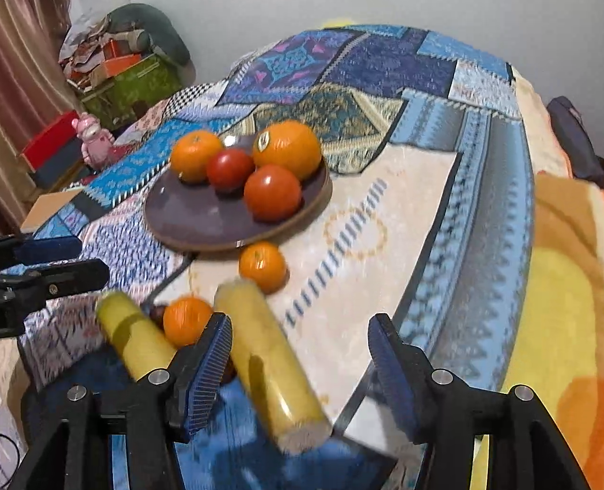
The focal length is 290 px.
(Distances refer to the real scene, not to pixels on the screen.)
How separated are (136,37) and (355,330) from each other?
1747 millimetres

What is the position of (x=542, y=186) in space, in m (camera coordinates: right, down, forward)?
(0.220, -0.055, 0.198)

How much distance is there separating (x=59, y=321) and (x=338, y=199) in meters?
0.29

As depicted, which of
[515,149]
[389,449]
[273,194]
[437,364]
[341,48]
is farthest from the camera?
[341,48]

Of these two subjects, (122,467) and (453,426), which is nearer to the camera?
(453,426)

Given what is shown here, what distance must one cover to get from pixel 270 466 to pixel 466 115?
447 mm

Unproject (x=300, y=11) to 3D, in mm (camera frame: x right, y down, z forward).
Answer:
(-2, -1104, 1057)

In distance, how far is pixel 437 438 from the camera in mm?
51

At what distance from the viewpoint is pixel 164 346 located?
0.16m

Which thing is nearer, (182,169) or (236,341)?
(236,341)

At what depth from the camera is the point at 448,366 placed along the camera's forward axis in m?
0.15

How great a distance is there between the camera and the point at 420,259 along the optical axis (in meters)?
0.21

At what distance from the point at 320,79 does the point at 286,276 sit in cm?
37.6

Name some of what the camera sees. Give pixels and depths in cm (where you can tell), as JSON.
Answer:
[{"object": "yellow-orange blanket", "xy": [577, 295]}, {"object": "dark round plate", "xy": [192, 219], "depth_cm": 27.6}, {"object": "pink toy", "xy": [92, 143], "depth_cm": 79.0}, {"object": "yellow cylinder", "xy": [268, 357], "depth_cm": 15.0}]

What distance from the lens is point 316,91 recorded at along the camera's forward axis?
423 millimetres

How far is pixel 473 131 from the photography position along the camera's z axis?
1.022 ft

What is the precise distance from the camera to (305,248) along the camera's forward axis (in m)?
0.24

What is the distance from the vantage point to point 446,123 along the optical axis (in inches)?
13.15
